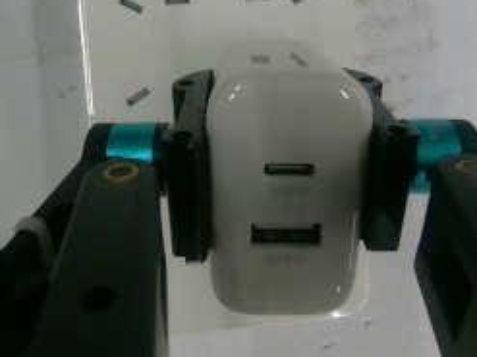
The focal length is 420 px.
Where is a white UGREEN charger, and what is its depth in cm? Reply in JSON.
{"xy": [288, 122], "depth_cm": 8.3}
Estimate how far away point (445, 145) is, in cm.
8.5
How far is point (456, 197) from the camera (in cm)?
6.8
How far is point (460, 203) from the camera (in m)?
0.066
